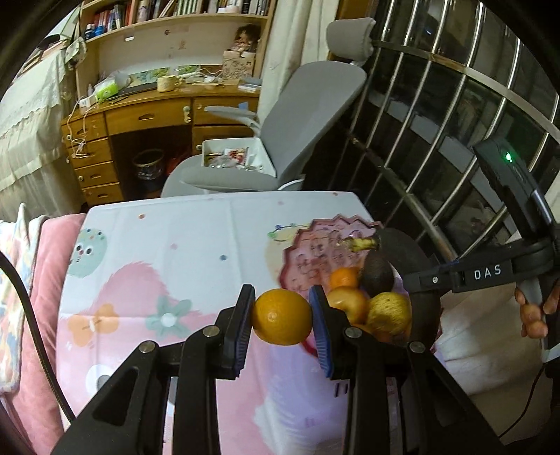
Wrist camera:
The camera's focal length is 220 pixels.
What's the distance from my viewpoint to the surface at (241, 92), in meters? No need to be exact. Around 0.86 m
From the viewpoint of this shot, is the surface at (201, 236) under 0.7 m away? Yep
